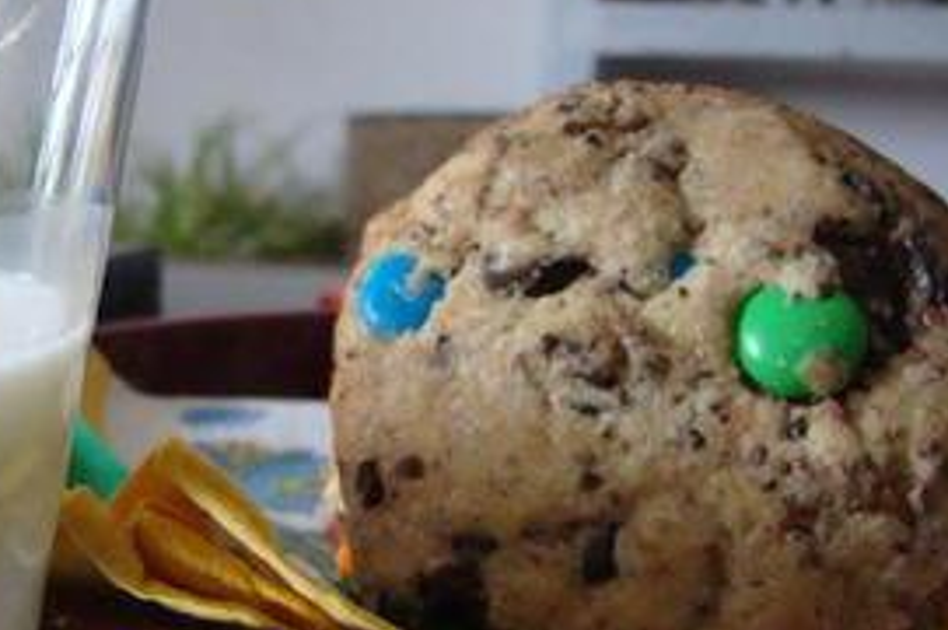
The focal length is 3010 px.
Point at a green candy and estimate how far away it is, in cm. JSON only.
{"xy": [799, 341], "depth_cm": 29.4}
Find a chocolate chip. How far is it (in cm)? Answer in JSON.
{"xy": [890, 281], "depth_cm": 30.3}
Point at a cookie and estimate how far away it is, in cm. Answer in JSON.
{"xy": [669, 400], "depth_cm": 29.6}
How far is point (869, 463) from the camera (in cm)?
29.3
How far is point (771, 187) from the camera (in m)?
0.31
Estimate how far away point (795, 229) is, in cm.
30.1
